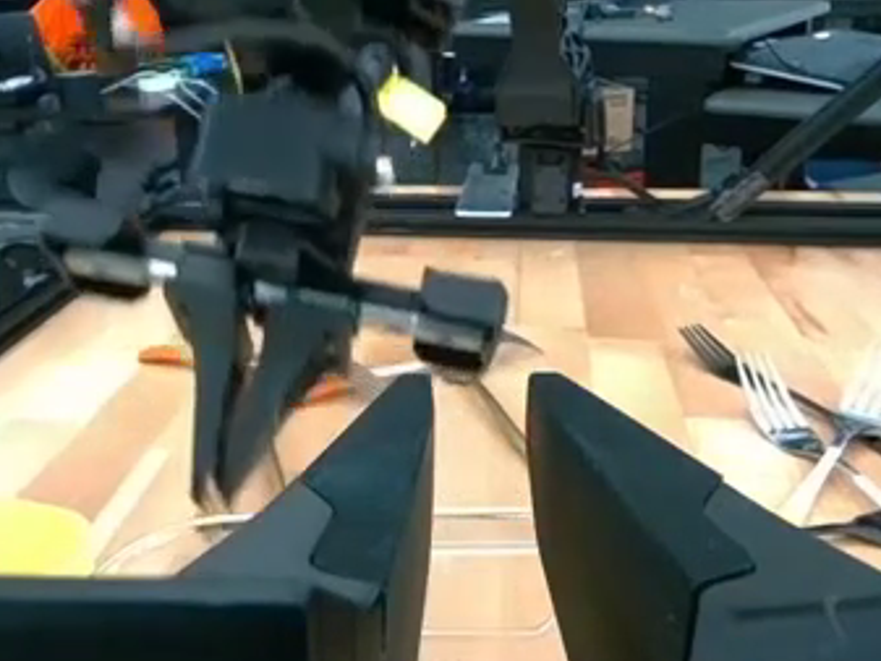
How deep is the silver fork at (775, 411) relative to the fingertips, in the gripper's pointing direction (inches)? About 12.0in along the axis.
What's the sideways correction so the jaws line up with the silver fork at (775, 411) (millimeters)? I'd say 193mm right.
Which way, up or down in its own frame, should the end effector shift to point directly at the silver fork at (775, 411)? It's down in the gripper's frame.
